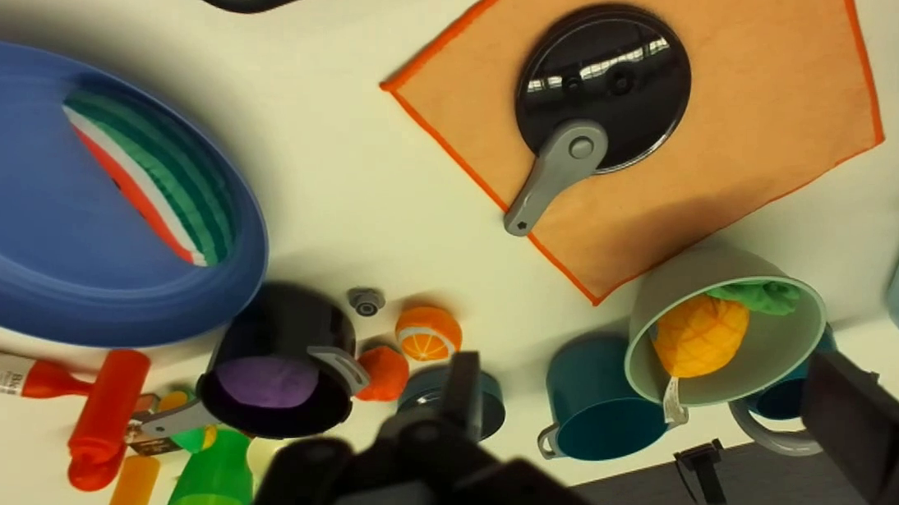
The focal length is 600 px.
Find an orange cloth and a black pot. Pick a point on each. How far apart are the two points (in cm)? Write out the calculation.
Orange cloth: at (781, 120), depth ≈ 45.1 cm
Black pot: at (292, 335), depth ≈ 46.8 cm
Gap across the image ≈ 40.6 cm
Depth gap = 46.8 - 45.1 = 1.7 cm
Total distance = sqrt(gap across the image^2 + depth gap^2) = sqrt(40.6^2 + 1.7^2) = 40.6 cm
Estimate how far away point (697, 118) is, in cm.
44.0
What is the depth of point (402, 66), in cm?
38.9
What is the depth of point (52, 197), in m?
0.42
